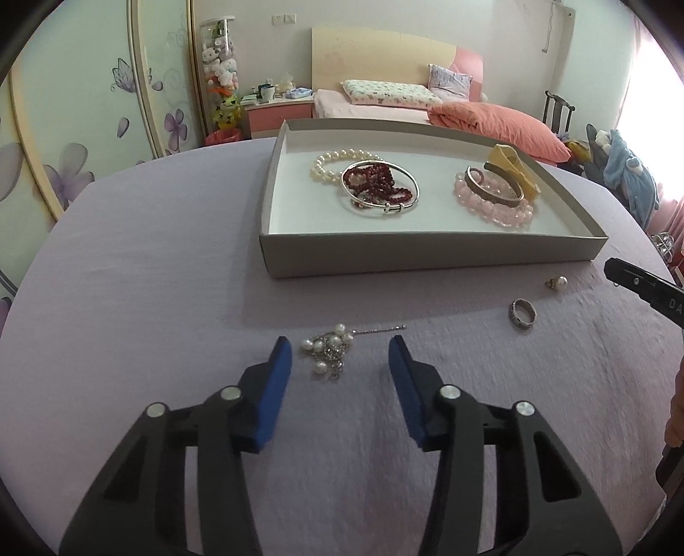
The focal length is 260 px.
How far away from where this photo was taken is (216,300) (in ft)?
0.475

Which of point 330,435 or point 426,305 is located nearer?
point 330,435

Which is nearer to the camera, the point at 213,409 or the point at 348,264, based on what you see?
the point at 213,409

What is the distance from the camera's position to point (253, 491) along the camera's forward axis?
0.270ft

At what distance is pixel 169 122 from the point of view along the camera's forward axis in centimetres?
107.4

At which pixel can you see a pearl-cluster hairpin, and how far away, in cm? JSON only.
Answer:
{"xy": [329, 347], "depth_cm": 12.8}

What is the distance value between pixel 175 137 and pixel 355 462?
5.752 ft

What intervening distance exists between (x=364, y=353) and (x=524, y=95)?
10.341ft

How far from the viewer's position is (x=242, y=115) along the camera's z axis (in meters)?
1.518

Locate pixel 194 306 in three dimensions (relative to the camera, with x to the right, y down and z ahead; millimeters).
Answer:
(-89, 16, 141)

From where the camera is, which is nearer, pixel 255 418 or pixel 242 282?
pixel 255 418

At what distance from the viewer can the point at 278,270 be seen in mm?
149

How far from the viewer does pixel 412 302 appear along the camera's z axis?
0.150m

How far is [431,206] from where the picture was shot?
210 mm

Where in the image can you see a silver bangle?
(381, 188)

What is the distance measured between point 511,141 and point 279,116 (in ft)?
4.670

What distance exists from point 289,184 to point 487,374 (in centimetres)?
20.9

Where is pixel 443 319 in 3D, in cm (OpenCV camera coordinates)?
(6.0, 2.3, 14.4)

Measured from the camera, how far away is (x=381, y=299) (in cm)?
15.1
